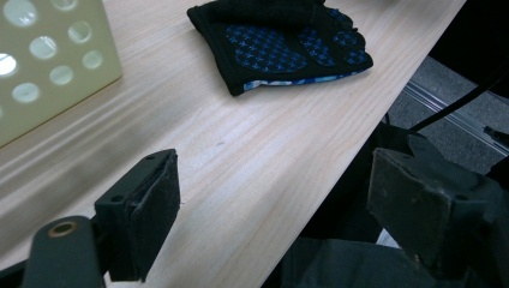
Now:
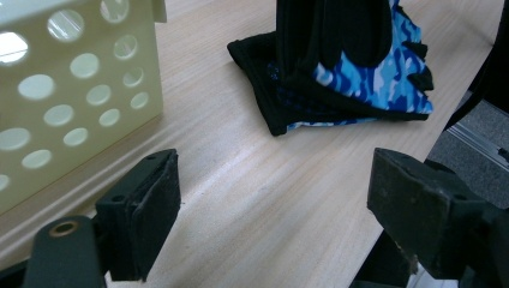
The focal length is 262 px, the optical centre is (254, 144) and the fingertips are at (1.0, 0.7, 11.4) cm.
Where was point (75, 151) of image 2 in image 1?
[28, 108]
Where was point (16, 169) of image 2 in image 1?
out of view
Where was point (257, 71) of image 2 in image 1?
[215, 34]
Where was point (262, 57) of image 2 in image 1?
[220, 21]
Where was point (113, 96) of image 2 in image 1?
[61, 51]
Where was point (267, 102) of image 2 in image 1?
[224, 63]
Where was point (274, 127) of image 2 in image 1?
[231, 86]
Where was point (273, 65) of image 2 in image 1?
[231, 29]
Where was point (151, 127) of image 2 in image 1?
[112, 90]
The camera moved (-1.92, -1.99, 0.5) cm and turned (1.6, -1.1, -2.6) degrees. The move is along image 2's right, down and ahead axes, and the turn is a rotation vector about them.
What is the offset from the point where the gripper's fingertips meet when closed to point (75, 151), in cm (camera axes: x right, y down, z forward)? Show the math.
In image 1: (28, 108)
Lens distortion: small
With the camera's turn undone = (28, 108) rotated by (-1.6, 1.1, 2.6) degrees = (39, 106)
Parallax in y = 106 − 151 = -45 px
Pixels from centre = 106 − 144 = -38 px
Depth = (focal length × move down − pixels from centre × move ahead) ÷ parallax = (262 × (-1.99) − (-38) × 0.5) ÷ (-45) = (-521.38 − (-19)) ÷ (-45) = -502.38 ÷ (-45) = 11.2 cm
Right of the camera = (x − centre x) × depth ÷ focal length = (75 − 254) × 11.2 ÷ 262 = -7.7 cm
Down from the camera = (y − centre y) × depth ÷ focal length = (151 − 144) × 11.2 ÷ 262 = 0.3 cm
From the fingertips = (right, down, depth) − fingertips = (-7.7, 0.3, 11.2) − (1.0, 0.7, 11.4) = (-8.7, -0.4, -0.2) cm
Between the fingers? no
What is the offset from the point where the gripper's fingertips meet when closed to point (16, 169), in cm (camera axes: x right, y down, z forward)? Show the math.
In image 1: out of view, so can't triangulate
Estimated depth ≈ 9.4 cm
Right of the camera = (x − centre x) × depth ÷ focal length = (16 − 254) × 9.4 ÷ 262 = -8.5 cm
Down from the camera = (y − centre y) × depth ÷ focal length = (169 − 144) × 9.4 ÷ 262 = 0.9 cm
From the fingertips = (right, down, depth) − fingertips = (-8.5, 0.9, 9.4) − (1.0, 0.7, 11.4) = (-9.5, 0.2, -2.0) cm
Between the fingers? no
